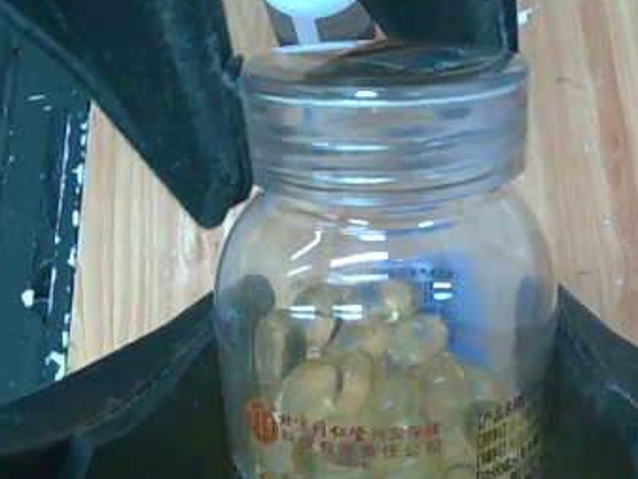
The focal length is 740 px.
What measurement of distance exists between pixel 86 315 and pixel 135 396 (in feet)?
0.94

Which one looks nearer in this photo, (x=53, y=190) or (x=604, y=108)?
(x=604, y=108)

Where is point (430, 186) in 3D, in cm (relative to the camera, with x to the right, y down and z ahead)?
(1.4, -0.6, 8.9)

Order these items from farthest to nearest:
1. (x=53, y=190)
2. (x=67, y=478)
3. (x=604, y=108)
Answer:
(x=53, y=190) > (x=604, y=108) > (x=67, y=478)

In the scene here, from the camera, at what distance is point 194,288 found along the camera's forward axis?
0.36m

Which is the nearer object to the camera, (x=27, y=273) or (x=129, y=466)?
(x=129, y=466)

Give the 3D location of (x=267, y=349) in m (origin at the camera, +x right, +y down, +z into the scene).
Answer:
(-0.006, 0.014, 0.098)

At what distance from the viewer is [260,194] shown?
0.326 ft

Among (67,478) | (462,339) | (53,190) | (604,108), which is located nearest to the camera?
(67,478)

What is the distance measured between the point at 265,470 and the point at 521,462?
35 millimetres

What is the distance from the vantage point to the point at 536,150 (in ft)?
1.16

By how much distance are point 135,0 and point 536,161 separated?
30.0cm

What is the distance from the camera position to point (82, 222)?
14.82 inches

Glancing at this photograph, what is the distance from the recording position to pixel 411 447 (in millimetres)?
94

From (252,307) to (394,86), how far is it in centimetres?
3.5

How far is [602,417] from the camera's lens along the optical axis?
8.0cm

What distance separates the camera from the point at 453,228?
0.09m

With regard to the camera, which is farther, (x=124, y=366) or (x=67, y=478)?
(x=124, y=366)

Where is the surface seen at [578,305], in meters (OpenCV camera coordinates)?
(0.043, 0.011, 0.118)

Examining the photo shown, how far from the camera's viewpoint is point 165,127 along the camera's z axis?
0.292ft

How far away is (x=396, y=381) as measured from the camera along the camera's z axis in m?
0.09

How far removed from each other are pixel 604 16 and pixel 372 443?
1.126 ft
